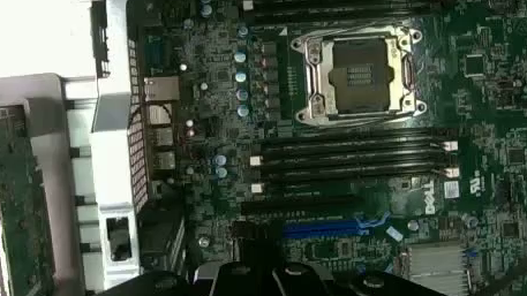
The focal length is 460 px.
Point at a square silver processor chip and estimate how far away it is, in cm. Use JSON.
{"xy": [358, 68], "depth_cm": 35.3}
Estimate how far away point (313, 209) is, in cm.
35.7
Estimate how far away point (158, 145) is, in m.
0.340
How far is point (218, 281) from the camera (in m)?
0.102
